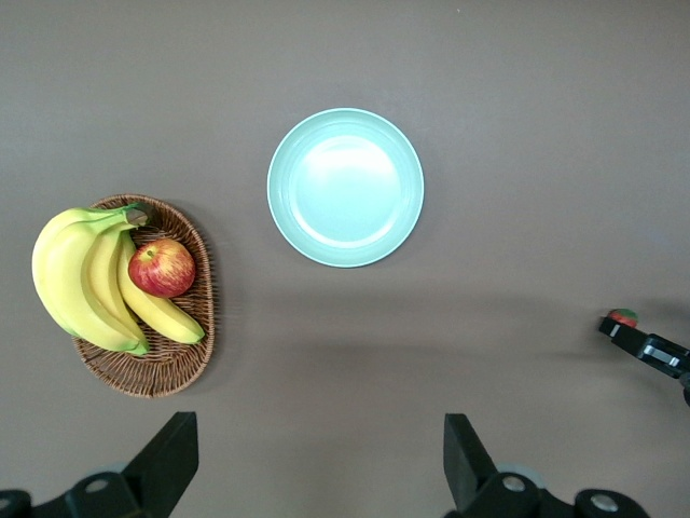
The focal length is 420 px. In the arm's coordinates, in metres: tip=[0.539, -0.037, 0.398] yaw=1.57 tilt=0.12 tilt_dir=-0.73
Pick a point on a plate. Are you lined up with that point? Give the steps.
Plate: at (346, 178)
Going straight down, the gripper lands at: (363, 260)
Offset right in the picture ≈ -0.021 m
Offset up in the picture ≈ 0.104 m
Picture right, in the arm's axes = (cos(yaw), sin(yaw)) = (cos(1.57), sin(1.57)) = (0.001, 1.000)
Picture up, in the arm's axes = (-sin(yaw), cos(yaw)) = (-1.000, 0.001)
Move = offset right × picture right + offset up × picture up = -0.021 × (0.001, 1.000) + 0.104 × (-1.000, 0.001) = (-0.104, -0.021) m
Target = tip + move = (0.539, -0.037) + (-0.104, -0.021) = (0.435, -0.058) m
Length of the move = √((-0.104)² + (-0.021)²) = 0.106 m
Lined up (within 0.02 m)? 0.106 ≥ 0.02, so no
